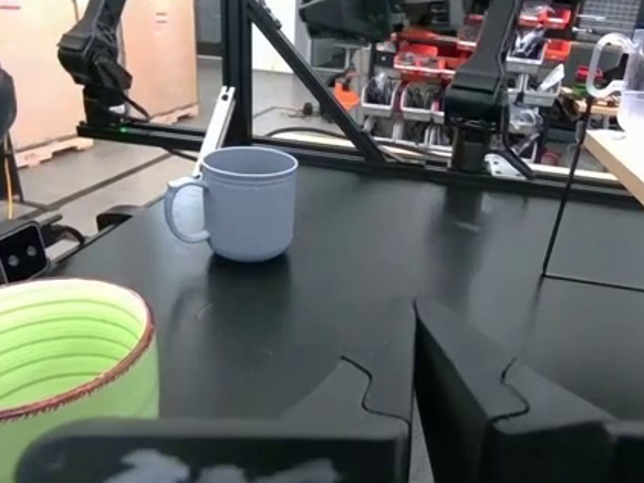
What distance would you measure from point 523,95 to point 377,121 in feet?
2.138

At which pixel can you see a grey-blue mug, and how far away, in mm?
(247, 202), 435 mm

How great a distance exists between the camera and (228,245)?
0.458m

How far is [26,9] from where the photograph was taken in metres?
2.972

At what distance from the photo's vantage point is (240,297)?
0.420m

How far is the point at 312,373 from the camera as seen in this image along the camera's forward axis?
13.27 inches

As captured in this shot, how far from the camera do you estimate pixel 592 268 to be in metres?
0.485

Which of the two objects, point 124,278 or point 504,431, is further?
point 124,278

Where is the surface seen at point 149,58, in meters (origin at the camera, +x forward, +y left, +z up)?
(3.589, 1.215, 1.294)

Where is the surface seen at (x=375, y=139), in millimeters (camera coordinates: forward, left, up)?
(832, -91, 171)

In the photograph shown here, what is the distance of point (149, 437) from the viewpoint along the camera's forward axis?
0.037 metres

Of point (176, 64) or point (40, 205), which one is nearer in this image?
point (40, 205)

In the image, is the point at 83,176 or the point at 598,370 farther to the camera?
the point at 83,176

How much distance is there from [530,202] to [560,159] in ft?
5.970

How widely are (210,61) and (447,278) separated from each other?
4.128 metres

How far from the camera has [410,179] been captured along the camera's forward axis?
28.44 inches

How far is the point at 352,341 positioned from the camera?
369 millimetres

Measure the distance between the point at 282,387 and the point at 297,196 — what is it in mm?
350
